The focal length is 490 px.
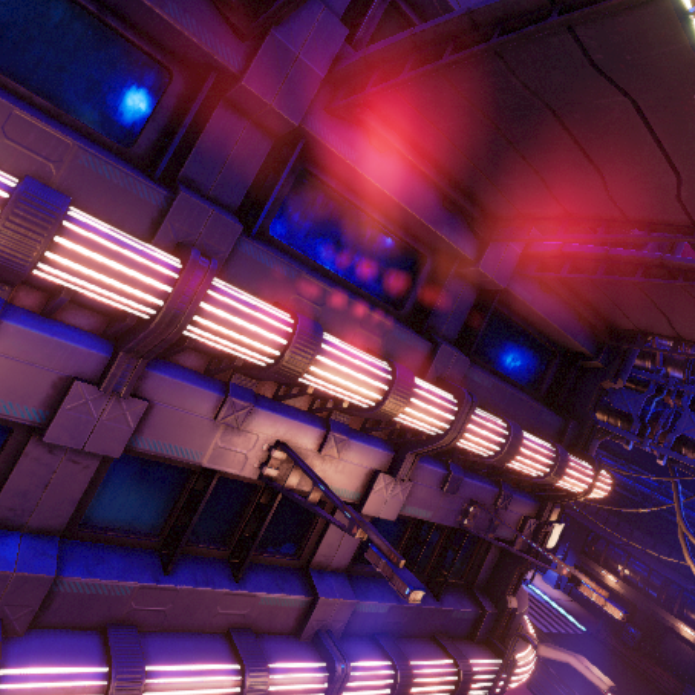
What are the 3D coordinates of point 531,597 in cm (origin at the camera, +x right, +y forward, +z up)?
(1218, 3394, -1618)

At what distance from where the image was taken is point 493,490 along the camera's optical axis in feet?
35.4

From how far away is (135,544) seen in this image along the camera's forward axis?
24.3 ft

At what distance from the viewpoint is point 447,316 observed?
9260 millimetres

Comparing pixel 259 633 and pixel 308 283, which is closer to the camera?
pixel 308 283

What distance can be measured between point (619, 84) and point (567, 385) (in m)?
8.64

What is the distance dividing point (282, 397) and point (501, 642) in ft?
28.8

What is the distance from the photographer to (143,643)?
7.05 m

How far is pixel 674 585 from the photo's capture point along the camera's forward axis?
3355 centimetres

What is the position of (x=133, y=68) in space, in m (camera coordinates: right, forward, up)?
(-2.61, 5.70, 3.43)

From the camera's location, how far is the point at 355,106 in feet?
20.9

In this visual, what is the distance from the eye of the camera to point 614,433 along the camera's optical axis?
710 inches

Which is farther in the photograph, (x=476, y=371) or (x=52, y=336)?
(x=476, y=371)

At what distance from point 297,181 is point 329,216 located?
0.78 meters

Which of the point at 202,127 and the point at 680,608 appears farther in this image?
the point at 680,608

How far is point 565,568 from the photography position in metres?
8.69

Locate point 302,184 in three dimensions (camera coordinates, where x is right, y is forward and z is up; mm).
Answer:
(-688, 7277, 2520)

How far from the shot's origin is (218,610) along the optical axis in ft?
25.7

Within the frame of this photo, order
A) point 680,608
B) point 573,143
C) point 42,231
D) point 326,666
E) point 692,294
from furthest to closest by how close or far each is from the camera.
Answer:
point 680,608, point 326,666, point 692,294, point 573,143, point 42,231

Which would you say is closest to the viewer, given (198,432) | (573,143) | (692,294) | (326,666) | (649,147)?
(649,147)

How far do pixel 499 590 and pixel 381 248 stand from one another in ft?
28.6

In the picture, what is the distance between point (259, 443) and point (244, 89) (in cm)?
481

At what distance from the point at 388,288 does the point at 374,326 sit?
3.73ft
